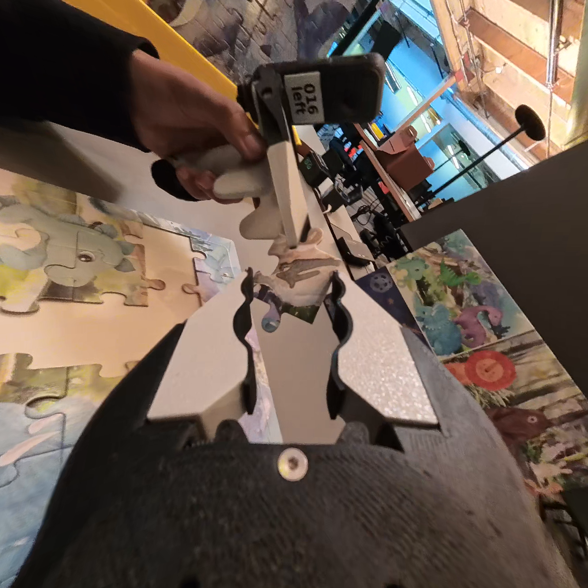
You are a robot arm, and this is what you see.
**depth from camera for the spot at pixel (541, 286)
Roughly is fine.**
Around 0.32 m

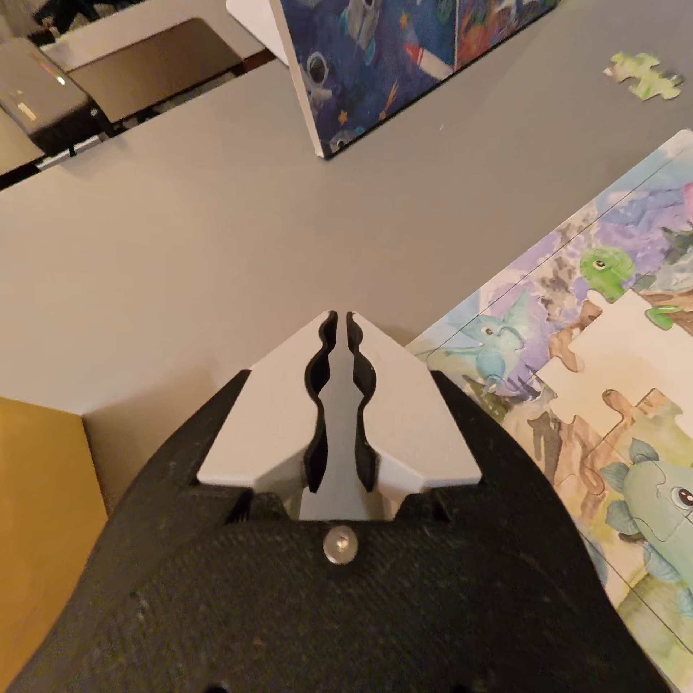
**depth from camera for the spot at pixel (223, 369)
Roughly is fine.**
Around 0.18 m

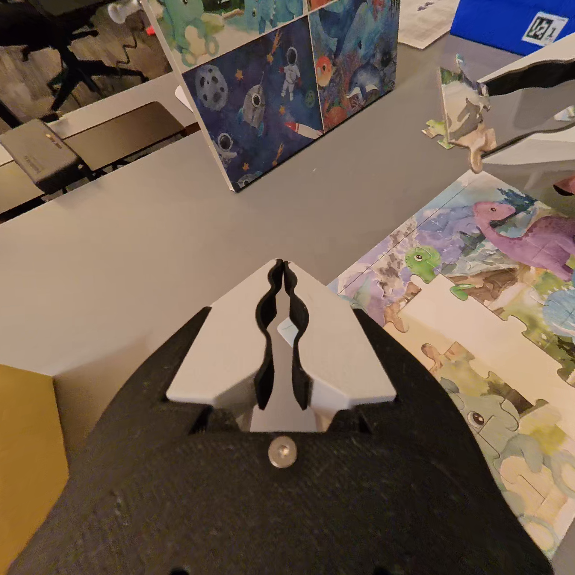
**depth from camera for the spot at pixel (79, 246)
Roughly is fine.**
Around 0.26 m

